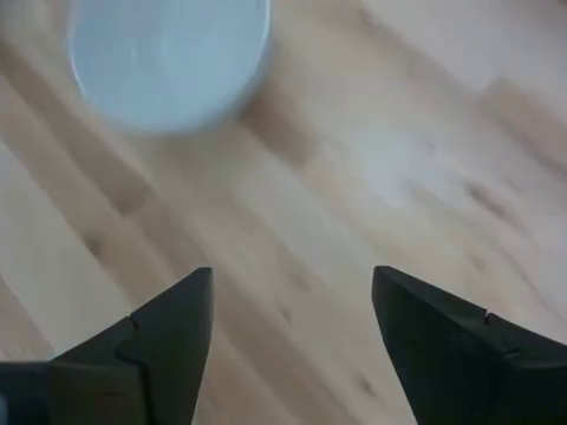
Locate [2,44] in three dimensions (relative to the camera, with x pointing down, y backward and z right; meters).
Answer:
(-0.175, -0.375, -0.291)

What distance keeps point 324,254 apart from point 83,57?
0.234 m

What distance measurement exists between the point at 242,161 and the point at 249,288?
0.104 metres

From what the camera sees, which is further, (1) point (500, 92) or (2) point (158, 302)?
(1) point (500, 92)

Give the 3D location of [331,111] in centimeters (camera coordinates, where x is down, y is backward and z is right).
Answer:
(-8.0, -30.7, 3.7)

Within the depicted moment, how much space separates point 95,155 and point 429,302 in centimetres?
34.0

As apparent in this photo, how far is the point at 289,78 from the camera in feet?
1.036

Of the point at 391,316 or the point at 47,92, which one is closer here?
the point at 391,316

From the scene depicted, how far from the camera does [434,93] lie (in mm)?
294

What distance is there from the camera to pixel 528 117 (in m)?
0.281

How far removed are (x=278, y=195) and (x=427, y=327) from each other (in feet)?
0.769

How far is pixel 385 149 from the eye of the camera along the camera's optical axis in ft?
0.974

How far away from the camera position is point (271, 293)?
0.302 m

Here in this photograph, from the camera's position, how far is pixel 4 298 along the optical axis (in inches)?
13.65

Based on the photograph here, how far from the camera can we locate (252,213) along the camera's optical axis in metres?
0.311

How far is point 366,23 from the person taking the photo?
1.011 feet

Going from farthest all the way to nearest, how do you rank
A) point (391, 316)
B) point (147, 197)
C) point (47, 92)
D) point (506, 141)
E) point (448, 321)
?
point (47, 92) → point (147, 197) → point (506, 141) → point (391, 316) → point (448, 321)
